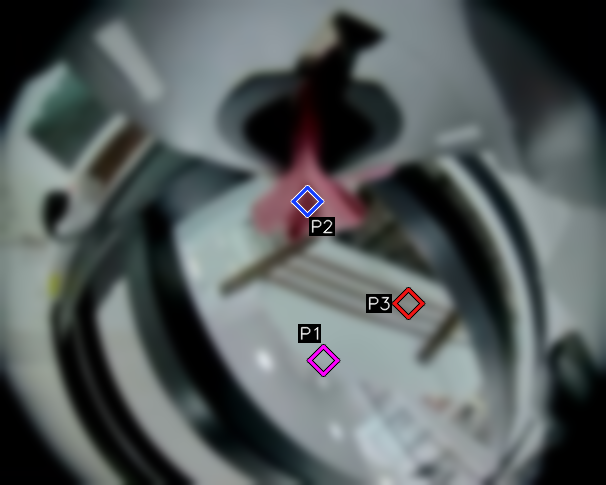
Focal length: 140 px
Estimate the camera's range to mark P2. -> 0.10 m
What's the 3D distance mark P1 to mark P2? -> 1.60 m
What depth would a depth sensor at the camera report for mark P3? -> 1.29 m
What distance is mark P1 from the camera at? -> 1.20 m
